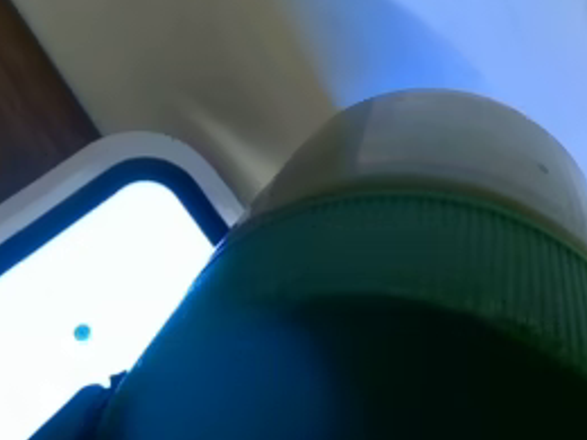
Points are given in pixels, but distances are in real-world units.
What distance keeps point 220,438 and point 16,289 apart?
5.03 inches

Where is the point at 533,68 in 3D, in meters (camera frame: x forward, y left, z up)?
(0.179, -0.061, 0.039)

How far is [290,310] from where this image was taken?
0.229 feet

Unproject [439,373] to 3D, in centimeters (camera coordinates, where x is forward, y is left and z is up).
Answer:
(6.8, -1.4, -1.4)

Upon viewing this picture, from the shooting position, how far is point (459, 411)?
0.226ft

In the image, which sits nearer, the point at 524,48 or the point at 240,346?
the point at 240,346

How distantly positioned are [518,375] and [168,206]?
5.89 inches

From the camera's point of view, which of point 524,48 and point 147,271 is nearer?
point 524,48

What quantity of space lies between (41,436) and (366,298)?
39 millimetres

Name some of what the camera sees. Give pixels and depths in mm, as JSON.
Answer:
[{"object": "lit scanner", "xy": [46, 332], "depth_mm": 193}, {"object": "green-lidded jar", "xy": [416, 278], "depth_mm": 69}]

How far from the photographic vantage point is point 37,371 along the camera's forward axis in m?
0.191

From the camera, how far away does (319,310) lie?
2.73 inches

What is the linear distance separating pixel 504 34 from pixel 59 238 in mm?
124

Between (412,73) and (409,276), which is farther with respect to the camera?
(412,73)

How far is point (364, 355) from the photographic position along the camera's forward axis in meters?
0.069

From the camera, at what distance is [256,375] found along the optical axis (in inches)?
2.86

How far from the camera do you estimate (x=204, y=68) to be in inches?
9.74

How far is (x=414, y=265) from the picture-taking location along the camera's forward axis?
0.071 meters
